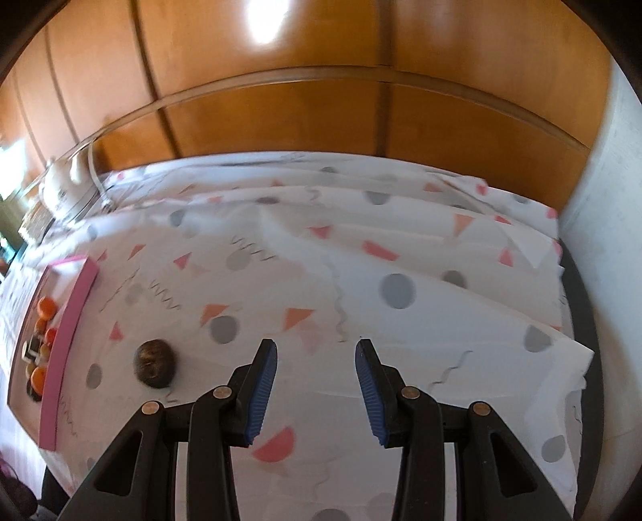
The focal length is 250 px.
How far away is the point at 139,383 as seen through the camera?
0.19 metres

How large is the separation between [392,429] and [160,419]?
0.240 ft

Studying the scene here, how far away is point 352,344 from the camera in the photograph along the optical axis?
8.07 inches

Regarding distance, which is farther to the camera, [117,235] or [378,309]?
[117,235]

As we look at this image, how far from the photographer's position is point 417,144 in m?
0.30

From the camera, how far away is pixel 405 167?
326 mm

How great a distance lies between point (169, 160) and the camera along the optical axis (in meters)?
0.41

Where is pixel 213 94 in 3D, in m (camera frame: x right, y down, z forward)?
(-0.166, -0.298, 0.288)

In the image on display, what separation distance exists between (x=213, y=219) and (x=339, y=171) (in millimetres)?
194

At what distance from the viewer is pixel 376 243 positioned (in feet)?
0.85

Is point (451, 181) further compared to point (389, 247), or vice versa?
point (451, 181)

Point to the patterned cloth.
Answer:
(401, 341)

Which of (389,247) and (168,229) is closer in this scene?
(389,247)

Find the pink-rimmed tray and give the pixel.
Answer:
(66, 341)

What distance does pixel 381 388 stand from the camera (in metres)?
0.08

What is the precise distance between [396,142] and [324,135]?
0.11 metres

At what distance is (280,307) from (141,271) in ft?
0.69

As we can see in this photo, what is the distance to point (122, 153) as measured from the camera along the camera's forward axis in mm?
389

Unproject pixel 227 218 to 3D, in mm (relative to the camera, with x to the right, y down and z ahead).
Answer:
(-114, -79, 296)
